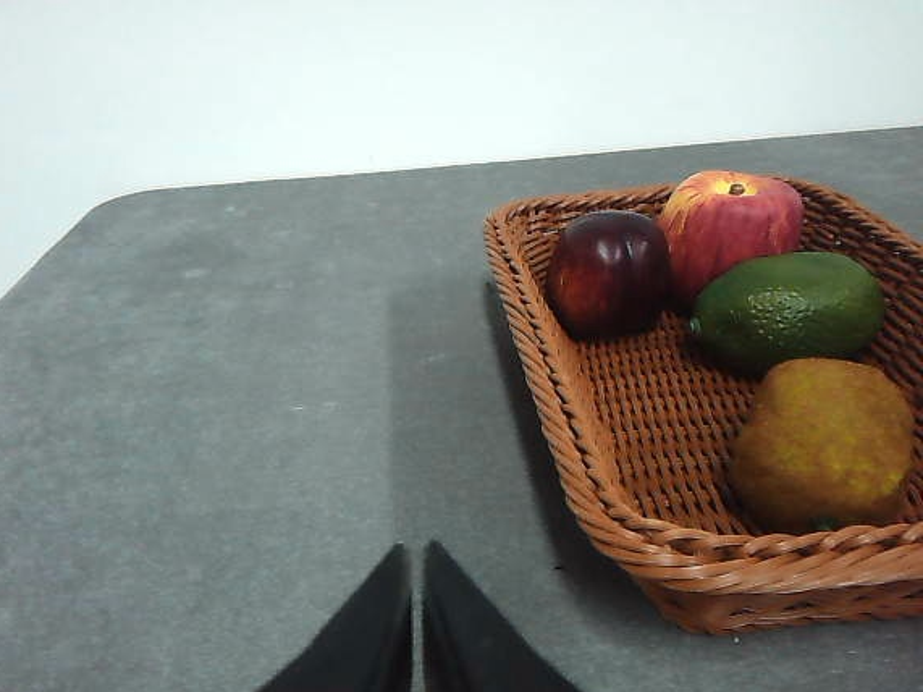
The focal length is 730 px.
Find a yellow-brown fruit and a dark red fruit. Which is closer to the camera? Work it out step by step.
Yellow-brown fruit: pixel (825, 442), depth ~ 24.1 cm
Dark red fruit: pixel (608, 272), depth ~ 35.4 cm
Comparison: 24.1 < 35.4
Answer: yellow-brown fruit
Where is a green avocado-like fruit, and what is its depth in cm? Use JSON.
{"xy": [789, 309], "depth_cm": 31.8}
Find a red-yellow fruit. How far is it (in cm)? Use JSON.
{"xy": [729, 227], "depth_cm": 35.7}
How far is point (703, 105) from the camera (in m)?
0.682
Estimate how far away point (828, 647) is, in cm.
23.7
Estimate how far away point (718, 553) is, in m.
0.197
